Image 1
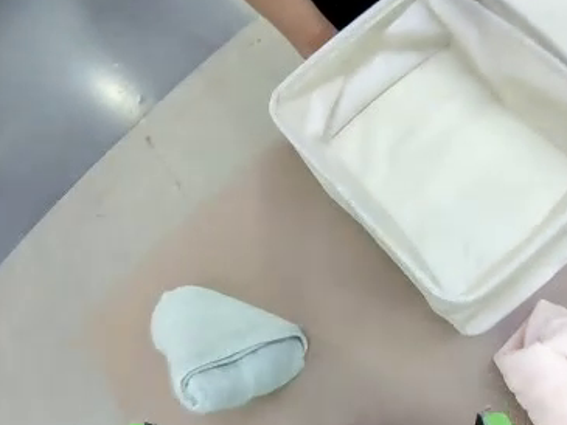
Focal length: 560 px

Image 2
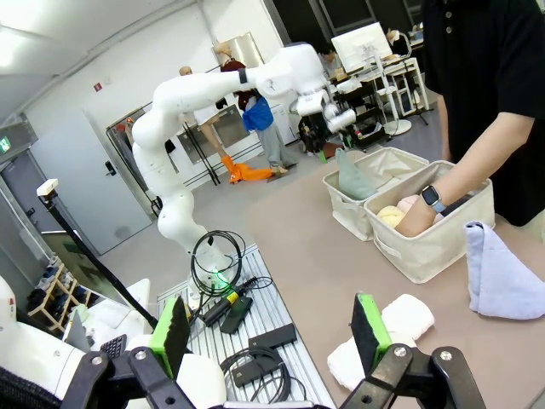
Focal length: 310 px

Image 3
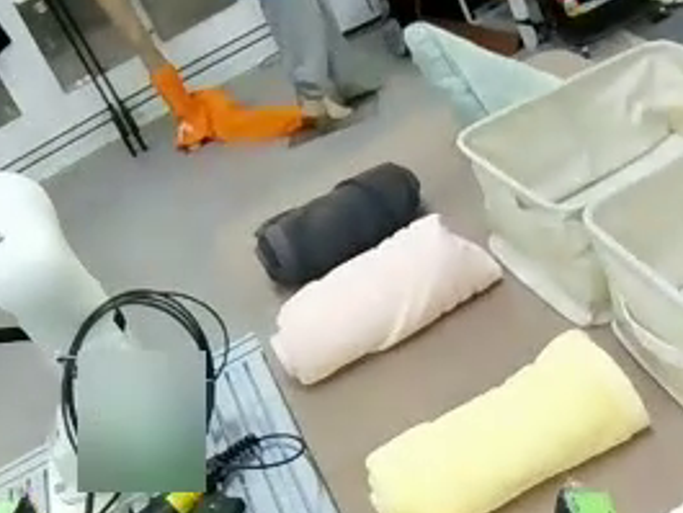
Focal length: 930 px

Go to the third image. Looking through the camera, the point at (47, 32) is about four hundred eight centimetres away.
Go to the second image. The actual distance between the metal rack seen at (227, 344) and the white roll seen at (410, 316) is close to sixty-two centimetres.
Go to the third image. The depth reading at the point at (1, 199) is one hundred centimetres.
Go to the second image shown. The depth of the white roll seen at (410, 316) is fifty-two centimetres.
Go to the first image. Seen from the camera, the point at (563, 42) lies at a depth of fifty-six centimetres.
